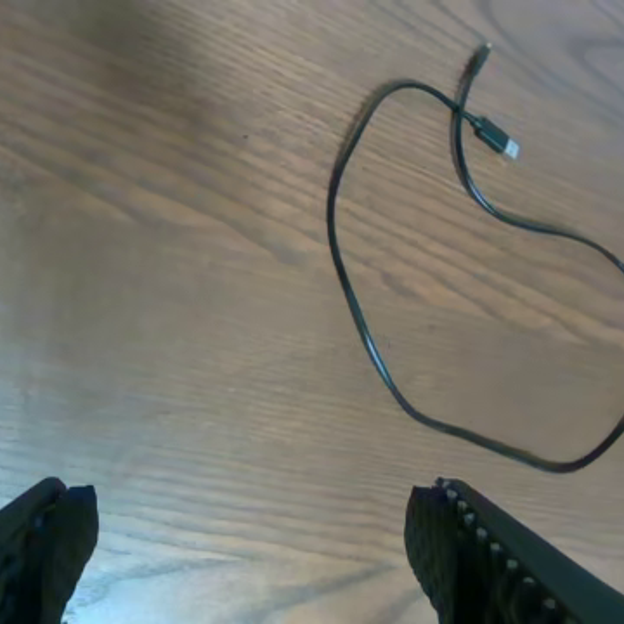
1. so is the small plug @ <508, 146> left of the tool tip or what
no
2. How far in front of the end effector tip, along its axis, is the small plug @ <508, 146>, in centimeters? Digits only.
37
